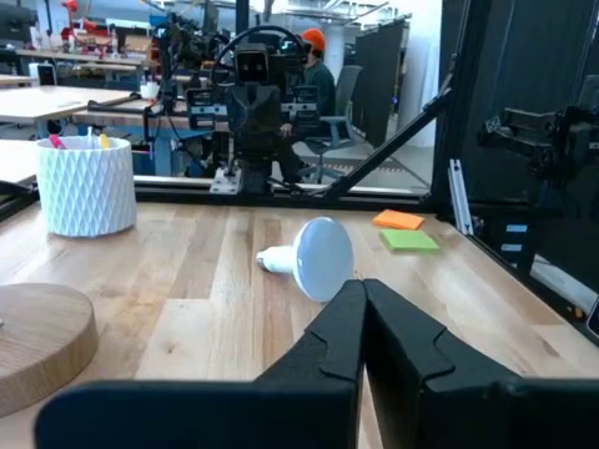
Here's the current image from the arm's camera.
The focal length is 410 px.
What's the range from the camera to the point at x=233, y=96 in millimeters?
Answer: Roughly 541 millimeters from the viewpoint.
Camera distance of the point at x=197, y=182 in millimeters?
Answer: About 821 millimeters from the camera.
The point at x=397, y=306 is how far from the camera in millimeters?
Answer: 84 millimeters or so.
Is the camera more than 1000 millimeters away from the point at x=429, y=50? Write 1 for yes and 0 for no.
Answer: 1
